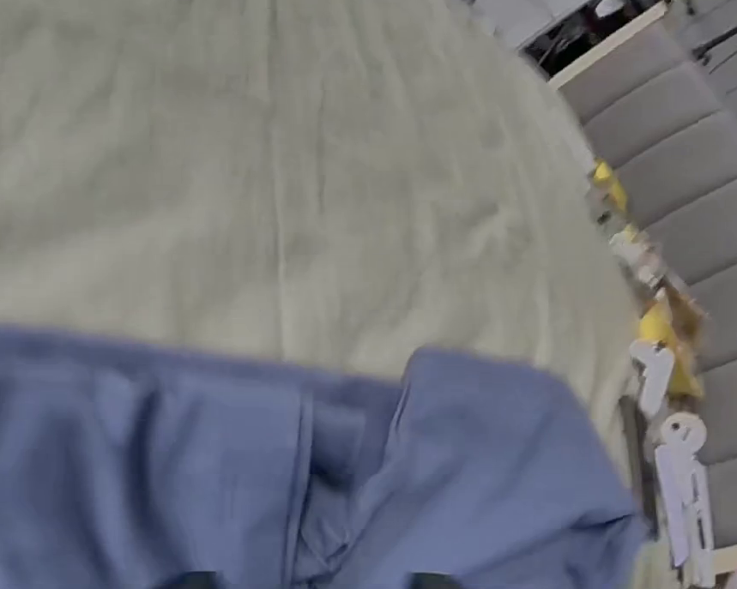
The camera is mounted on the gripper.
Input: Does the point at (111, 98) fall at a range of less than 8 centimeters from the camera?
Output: No
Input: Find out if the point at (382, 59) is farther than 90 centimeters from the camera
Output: No
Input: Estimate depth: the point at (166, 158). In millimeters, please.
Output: 196
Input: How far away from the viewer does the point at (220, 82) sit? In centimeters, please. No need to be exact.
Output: 24
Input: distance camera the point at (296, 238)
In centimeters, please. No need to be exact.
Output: 23
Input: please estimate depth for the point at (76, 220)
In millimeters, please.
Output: 155
